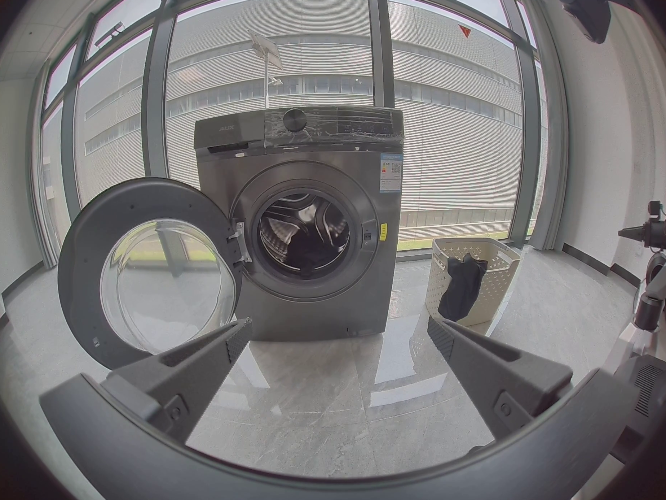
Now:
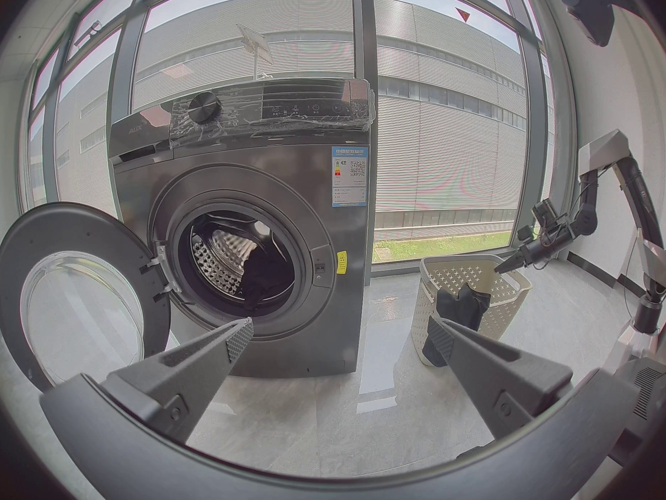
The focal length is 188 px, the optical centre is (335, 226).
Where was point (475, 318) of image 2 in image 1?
[476, 279]
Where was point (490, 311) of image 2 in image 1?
[489, 276]
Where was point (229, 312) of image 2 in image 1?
[289, 279]
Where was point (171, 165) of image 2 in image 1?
[260, 159]
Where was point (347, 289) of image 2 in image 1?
[384, 255]
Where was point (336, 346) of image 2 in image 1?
[373, 304]
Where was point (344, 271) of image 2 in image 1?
[384, 238]
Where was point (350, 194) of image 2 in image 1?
[391, 184]
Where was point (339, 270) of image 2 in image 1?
[381, 238]
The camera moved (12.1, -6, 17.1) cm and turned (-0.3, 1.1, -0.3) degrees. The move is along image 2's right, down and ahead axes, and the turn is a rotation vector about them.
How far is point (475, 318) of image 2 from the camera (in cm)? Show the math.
In image 1: (476, 279)
Lens distortion: too large to triangulate
Depth by eye ≈ 40.6 cm
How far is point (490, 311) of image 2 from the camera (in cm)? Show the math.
In image 1: (489, 276)
Lens distortion: too large to triangulate
Depth by eye ≈ 43.1 cm
